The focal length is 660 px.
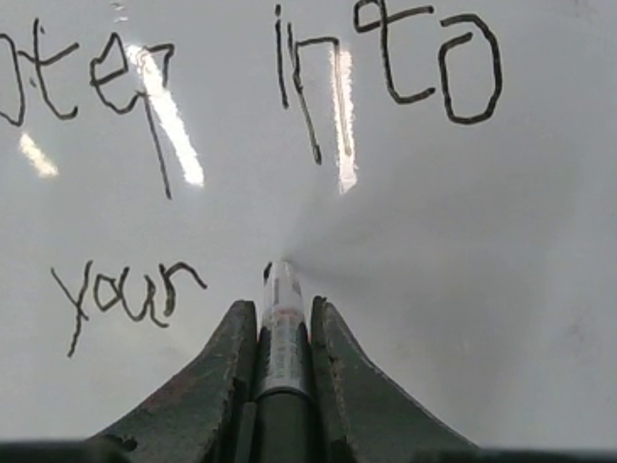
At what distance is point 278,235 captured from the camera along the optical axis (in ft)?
0.736

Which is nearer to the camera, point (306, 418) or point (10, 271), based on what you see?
point (306, 418)

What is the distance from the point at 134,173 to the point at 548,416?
0.162 metres

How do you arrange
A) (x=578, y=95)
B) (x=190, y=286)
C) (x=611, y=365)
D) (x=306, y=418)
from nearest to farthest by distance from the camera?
1. (x=306, y=418)
2. (x=578, y=95)
3. (x=611, y=365)
4. (x=190, y=286)

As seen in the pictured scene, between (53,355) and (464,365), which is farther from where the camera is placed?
(53,355)

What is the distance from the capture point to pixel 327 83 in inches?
7.90

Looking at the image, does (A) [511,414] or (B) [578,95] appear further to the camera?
(A) [511,414]

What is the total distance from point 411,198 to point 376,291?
1.37 inches

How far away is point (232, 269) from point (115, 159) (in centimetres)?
5.7

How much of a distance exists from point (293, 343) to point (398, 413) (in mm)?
43

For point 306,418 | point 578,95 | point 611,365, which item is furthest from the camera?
point 611,365

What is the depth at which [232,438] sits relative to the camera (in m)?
0.082

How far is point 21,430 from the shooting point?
0.990 feet

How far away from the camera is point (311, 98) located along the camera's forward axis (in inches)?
8.02

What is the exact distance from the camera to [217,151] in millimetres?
221

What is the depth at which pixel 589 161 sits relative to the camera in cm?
18.4

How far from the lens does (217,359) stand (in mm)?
109

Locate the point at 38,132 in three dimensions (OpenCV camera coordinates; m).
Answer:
(-0.099, -0.036, 0.241)

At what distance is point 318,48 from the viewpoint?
19.8 cm

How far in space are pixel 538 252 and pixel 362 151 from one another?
6.1 centimetres

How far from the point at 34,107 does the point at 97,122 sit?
2.6cm

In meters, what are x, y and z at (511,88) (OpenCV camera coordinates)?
(0.056, -0.040, 0.184)

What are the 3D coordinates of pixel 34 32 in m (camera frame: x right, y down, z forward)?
(-0.095, -0.069, 0.227)
